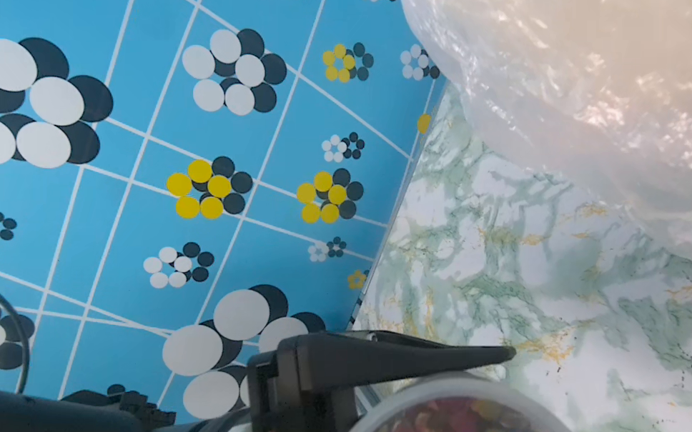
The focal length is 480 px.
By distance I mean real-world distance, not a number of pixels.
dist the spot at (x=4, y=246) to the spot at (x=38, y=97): 6.5 in
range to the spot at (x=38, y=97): 23.6 in
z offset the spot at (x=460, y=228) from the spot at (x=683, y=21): 16.8 in
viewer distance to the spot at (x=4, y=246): 24.4 in
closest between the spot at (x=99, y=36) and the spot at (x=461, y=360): The spot at (x=461, y=360)
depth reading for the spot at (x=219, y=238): 27.2 in
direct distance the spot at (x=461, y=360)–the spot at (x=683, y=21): 4.7 in
